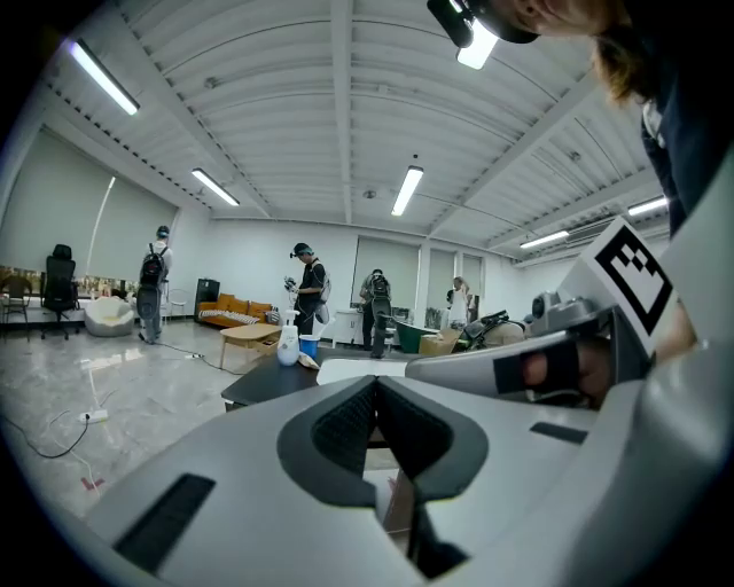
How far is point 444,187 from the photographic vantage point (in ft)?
8.01

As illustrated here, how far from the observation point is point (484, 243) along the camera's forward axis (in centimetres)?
408.1

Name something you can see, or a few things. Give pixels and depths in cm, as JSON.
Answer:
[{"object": "bottle", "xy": [288, 343], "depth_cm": 48.4}]

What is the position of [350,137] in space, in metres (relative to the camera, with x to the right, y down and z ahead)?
(-0.234, -1.866, 1.673)

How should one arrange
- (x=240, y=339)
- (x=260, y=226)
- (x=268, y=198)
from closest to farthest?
(x=240, y=339) < (x=268, y=198) < (x=260, y=226)

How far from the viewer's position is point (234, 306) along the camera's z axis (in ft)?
11.02

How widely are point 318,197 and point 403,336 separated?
3314mm

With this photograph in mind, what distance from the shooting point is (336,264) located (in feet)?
12.95

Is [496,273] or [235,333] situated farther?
[496,273]

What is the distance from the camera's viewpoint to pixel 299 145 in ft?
5.89

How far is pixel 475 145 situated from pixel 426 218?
6.793ft

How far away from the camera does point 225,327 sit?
301.3cm

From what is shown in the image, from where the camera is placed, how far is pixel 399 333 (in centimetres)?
361.5

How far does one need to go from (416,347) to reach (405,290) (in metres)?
1.50

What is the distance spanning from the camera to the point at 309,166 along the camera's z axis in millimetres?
2248

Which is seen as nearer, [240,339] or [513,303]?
[240,339]

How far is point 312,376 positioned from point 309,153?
2726 millimetres

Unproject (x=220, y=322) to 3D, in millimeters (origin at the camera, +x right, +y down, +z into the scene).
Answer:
(-3110, 652, 2939)
